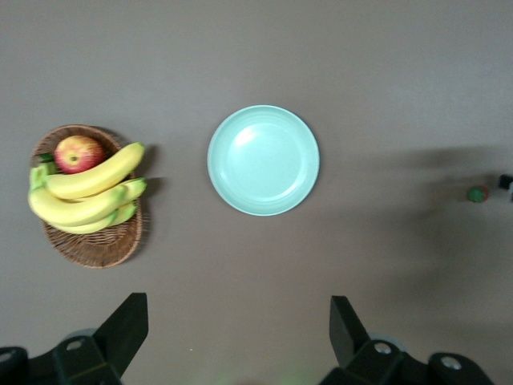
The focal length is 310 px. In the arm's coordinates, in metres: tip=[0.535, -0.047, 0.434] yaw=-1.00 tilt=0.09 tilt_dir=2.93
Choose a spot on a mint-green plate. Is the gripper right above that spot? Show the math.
Mint-green plate: at (263, 160)
Going straight down, the gripper lands at: (268, 193)
Offset right in the picture ≈ -0.010 m
Offset up in the picture ≈ 0.064 m
Picture right, in the arm's axes = (cos(yaw), sin(yaw)) = (cos(-1.00), sin(-1.00)) = (0.540, -0.841)
Picture up, in the arm's axes = (-sin(yaw), cos(yaw)) = (0.841, 0.540)
Move = offset right * picture right + offset up * picture up = -0.010 * (0.540, -0.841) + 0.064 * (0.841, 0.540) = (0.048, 0.043) m
Target = tip + move = (0.535, -0.047) + (0.048, 0.043) = (0.583, -0.004) m
Length of the move = sqrt(0.048^2 + 0.043^2) = 0.064 m
Lined up (within 0.02 m)? 0.064 >= 0.02, so no
